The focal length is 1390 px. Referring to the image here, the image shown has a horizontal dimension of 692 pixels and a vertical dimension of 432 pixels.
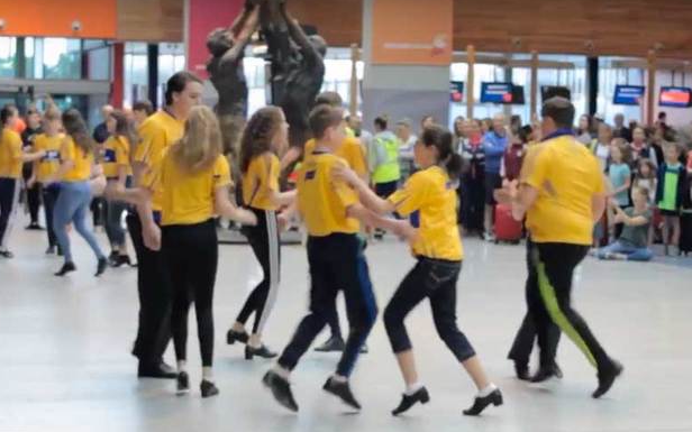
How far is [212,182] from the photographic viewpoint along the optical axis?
752cm

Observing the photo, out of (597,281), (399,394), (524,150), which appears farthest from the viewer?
(524,150)

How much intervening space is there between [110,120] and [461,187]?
300 inches

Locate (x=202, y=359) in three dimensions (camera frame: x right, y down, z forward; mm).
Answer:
(-785, 789, 7625)

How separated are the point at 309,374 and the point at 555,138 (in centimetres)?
205

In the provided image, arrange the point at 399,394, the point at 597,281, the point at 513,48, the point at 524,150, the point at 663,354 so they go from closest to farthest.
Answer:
the point at 399,394 < the point at 663,354 < the point at 597,281 < the point at 524,150 < the point at 513,48

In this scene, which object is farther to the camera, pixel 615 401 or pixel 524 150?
pixel 524 150

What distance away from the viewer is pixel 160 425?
6.93m

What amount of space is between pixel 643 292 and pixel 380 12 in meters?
14.3

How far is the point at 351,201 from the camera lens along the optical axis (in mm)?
7235

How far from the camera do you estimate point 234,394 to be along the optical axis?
306 inches

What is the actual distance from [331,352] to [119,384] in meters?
1.69

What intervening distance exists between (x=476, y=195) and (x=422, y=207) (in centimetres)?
1316

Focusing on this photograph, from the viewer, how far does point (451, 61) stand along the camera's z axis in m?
26.8

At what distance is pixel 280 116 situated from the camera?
834 centimetres

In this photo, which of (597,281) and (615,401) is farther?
(597,281)

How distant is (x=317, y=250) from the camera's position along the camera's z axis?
7.38 meters

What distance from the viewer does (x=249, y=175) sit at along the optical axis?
8.45 metres

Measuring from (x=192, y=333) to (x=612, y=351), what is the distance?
2948mm

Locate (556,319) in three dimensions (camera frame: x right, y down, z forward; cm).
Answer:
(120, 59, 794)

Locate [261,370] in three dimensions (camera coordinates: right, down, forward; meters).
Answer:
(-0.52, 0.95, 8.54)

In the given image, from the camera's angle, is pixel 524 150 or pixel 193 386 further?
pixel 524 150

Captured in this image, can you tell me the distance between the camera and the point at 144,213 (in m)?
7.71
